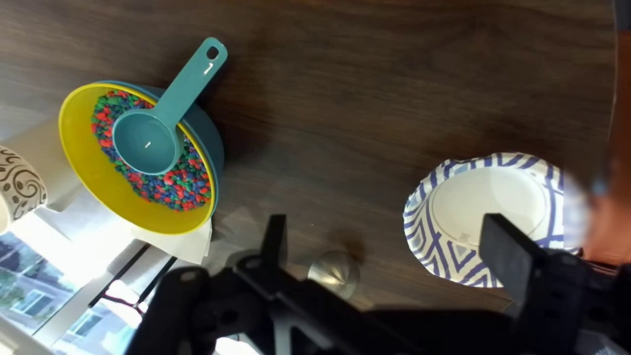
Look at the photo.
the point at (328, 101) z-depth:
14 inches.
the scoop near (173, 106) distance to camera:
12 inches.
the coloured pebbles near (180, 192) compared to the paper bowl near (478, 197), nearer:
The paper bowl.
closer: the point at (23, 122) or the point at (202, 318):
The point at (202, 318).
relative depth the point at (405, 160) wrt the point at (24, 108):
-5 inches.
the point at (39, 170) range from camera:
15 inches.
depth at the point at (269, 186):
17 inches.
